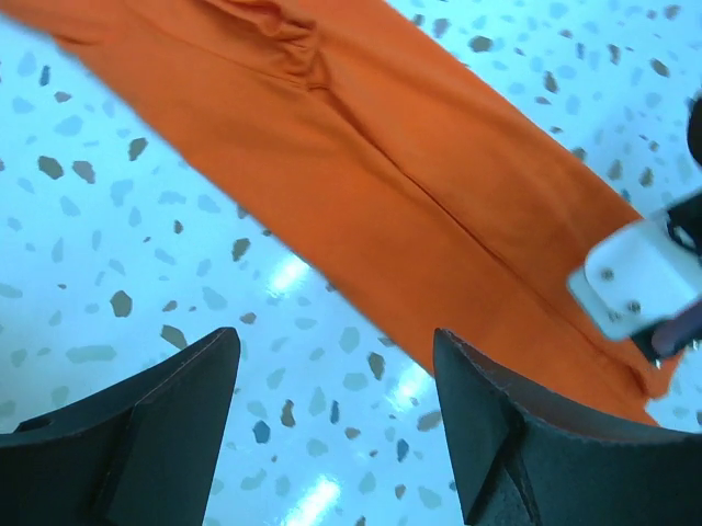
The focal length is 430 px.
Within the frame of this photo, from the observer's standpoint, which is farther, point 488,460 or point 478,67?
point 478,67

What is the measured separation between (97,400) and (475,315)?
285 millimetres

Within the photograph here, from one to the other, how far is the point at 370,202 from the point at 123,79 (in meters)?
0.21

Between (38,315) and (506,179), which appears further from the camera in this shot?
(506,179)

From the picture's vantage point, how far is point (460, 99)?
34.5 centimetres

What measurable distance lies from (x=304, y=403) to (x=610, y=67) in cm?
39.5

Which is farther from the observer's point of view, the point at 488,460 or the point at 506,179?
the point at 506,179

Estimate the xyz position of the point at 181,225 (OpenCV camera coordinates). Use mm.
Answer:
(-130, -30, 314)

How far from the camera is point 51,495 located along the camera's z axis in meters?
0.06

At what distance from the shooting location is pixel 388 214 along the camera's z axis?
33.1cm

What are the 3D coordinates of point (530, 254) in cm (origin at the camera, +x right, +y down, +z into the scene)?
(13.8, -0.9, 34.1)

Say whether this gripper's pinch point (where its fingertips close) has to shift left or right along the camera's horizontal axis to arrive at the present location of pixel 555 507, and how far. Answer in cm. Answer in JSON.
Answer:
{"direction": "right", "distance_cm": 3.7}

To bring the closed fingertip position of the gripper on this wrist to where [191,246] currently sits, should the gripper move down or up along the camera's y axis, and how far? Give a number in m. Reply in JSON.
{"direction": "up", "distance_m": 0.039}

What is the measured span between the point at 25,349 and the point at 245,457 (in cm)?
16.8

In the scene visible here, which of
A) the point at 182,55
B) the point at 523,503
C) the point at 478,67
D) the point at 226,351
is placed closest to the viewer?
the point at 523,503

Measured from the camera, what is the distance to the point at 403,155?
13.15 inches

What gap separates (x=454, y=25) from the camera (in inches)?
14.40

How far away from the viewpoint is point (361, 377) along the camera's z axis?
319mm

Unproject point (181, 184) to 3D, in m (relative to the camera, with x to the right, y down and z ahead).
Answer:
(-0.132, -0.061, 0.317)

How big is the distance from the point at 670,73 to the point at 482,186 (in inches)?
9.03

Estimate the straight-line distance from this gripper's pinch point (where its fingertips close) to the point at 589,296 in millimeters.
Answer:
152

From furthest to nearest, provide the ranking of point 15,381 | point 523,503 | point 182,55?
point 182,55 → point 15,381 → point 523,503

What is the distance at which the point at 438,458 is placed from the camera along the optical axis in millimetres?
320

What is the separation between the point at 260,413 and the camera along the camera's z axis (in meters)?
0.31

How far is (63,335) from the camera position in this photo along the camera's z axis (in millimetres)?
293

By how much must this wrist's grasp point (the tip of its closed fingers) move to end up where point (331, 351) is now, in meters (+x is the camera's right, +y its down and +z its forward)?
(-0.011, 0.039, 0.170)

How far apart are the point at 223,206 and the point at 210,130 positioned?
5.9cm
